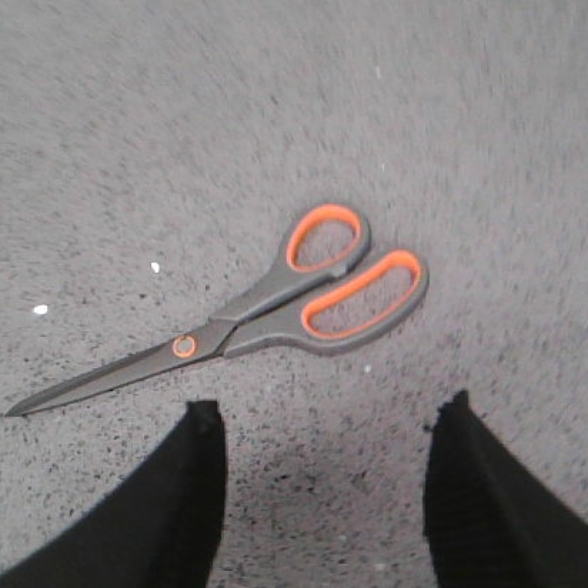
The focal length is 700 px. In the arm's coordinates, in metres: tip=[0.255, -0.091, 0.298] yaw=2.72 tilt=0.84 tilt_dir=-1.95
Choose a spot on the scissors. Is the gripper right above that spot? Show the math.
Scissors: pixel (274, 314)
Going straight down, the gripper lands at: (333, 552)
Error right in the picture ≈ -0.028 m
Error up in the picture ≈ 0.101 m
Picture right, in the arm's axes = (cos(yaw), sin(yaw)) = (cos(2.72), sin(2.72)) = (-0.912, 0.409)
Picture up, in the arm's axes = (-sin(yaw), cos(yaw)) = (-0.409, -0.912)
Move = error right * picture right + error up * picture up = -0.028 * (-0.912, 0.409) + 0.101 * (-0.409, -0.912) = (-0.016, -0.104) m
Target = tip + move = (0.255, -0.091) + (-0.016, -0.104) = (0.239, -0.195) m
Length of the move = sqrt((-0.016)^2 + (-0.104)^2) = 0.105 m
Lined up (within 0.02 m)? 0.105 >= 0.02, so no
